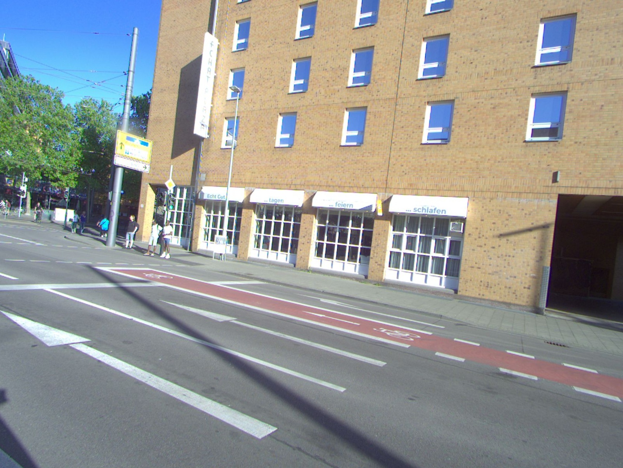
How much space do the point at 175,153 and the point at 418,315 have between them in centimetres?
1914

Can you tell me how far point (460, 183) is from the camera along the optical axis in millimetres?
16112

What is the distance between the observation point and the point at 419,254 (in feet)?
55.8

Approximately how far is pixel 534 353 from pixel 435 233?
873 centimetres

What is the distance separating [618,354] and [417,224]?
869 centimetres

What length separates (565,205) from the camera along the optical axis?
57.1 feet

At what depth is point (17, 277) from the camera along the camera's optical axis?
8.22 meters

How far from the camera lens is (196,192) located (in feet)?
75.9

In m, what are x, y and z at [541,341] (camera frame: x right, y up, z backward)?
(5.90, -2.66, -10.09)

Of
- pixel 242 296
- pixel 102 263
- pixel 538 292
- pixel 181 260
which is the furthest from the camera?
pixel 181 260

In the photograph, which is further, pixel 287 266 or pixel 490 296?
pixel 287 266

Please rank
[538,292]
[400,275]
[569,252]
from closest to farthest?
[538,292] → [400,275] → [569,252]

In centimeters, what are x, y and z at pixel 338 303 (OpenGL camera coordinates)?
(81, -204, -1167)

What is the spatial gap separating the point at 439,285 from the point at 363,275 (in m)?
3.36

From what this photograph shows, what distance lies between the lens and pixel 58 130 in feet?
185

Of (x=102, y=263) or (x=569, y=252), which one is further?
(x=569, y=252)

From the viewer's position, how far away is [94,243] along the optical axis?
20815 mm

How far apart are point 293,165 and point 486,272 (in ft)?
33.8

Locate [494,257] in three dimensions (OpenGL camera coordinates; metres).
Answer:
(7.12, -0.90, -15.30)

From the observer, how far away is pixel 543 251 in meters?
14.5

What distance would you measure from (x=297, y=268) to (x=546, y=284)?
10591 millimetres

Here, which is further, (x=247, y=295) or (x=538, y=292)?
(x=538, y=292)

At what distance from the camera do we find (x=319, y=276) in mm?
17932
